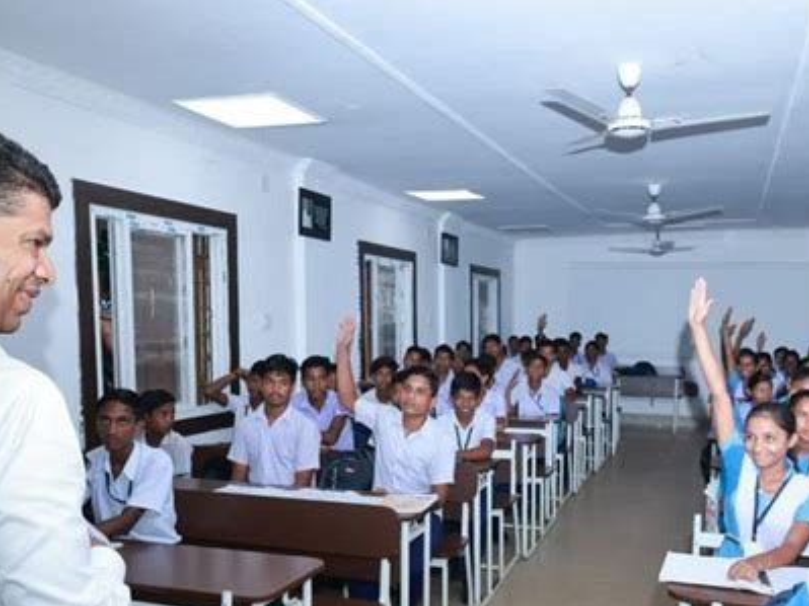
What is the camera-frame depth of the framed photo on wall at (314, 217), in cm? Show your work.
Edges: (314, 191), (314, 239)
Real size parallel to the image plane ≈ 36.6 cm
Apparent size = 239 - 191 = 48 px
Focal length ≈ 830 px
Depth = focal length * real size / apparent size = 830 * 36.6 / 48 = 632.9 cm
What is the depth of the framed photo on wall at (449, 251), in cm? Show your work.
Edges: (450, 233), (450, 266)
Real size parallel to the image plane ≈ 37.2 cm
Apparent size = 266 - 233 = 33 px
Depth = focal length * real size / apparent size = 830 * 37.2 / 33 = 935.6 cm
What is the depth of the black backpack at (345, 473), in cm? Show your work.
Edges: (319, 471), (373, 470)
Real size parallel to the image plane ≈ 26.9 cm
Apparent size = sqrt((373 - 319)^2 + (471 - 470)^2) = 54 px
Depth = focal length * real size / apparent size = 830 * 26.9 / 54 = 413.5 cm
